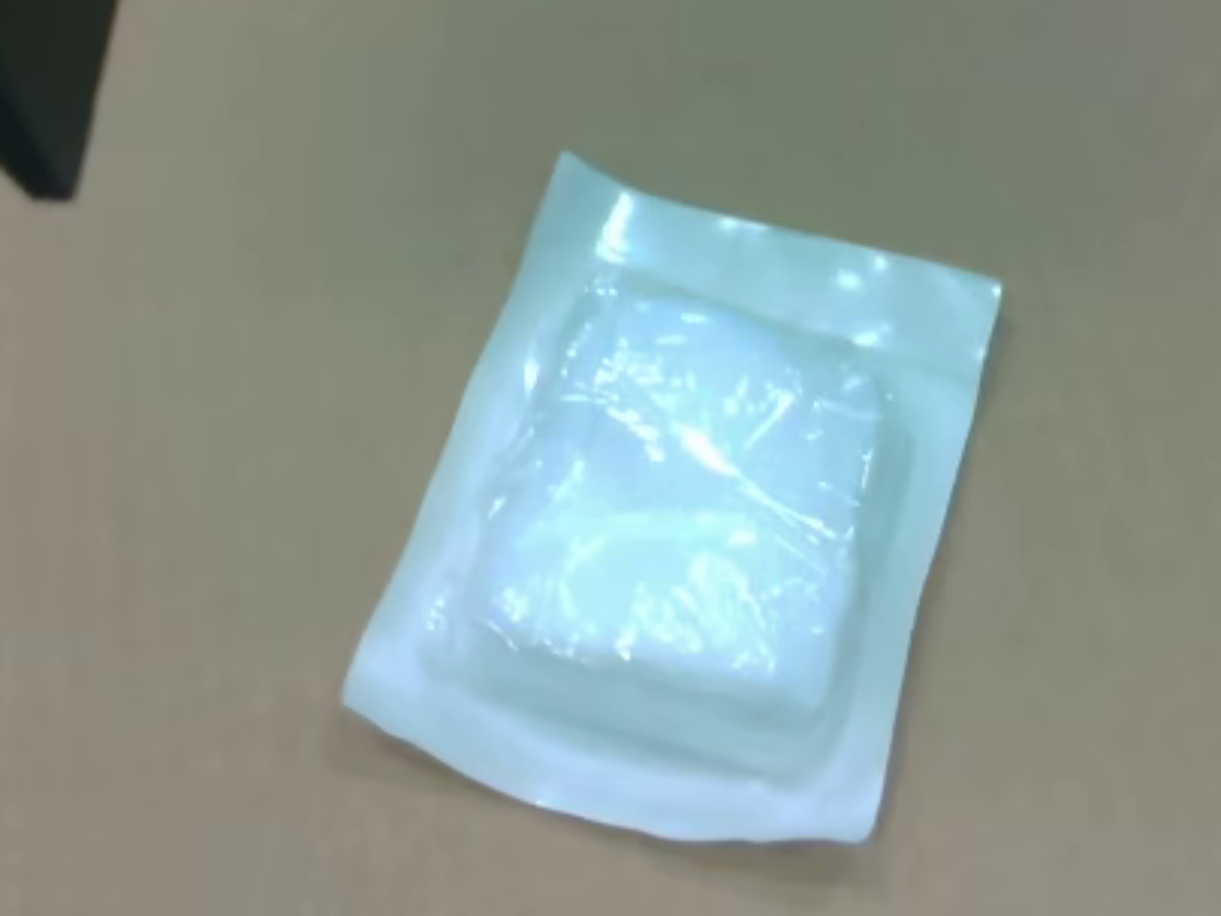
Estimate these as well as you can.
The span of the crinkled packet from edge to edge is 0.07 meters.
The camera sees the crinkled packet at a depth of 0.23 meters.
